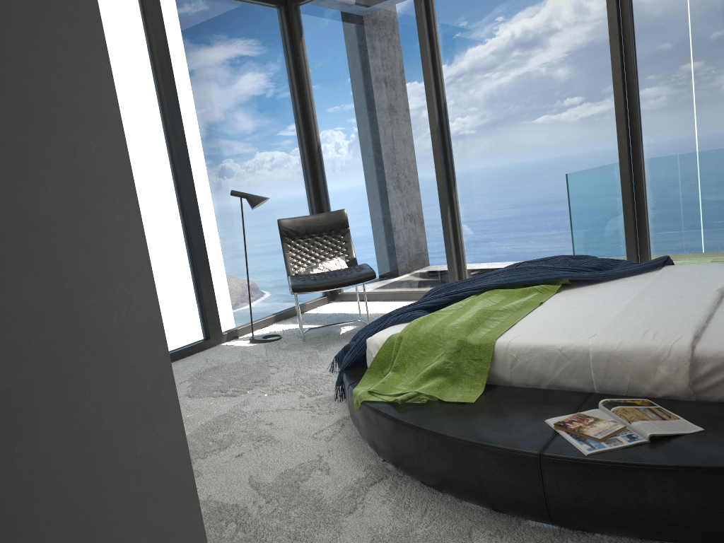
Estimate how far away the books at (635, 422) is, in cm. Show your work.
Opposite edges: (545, 421), (703, 429)
Physical size ≈ 52.3 cm
Apparent size = √((703 - 545)² + (429 - 421)²) = 158 px
Focal length ≈ 630 px
Distance from the camera = focal length · physical size / apparent size = 630 · 52.3 / 158 = 208.5 cm
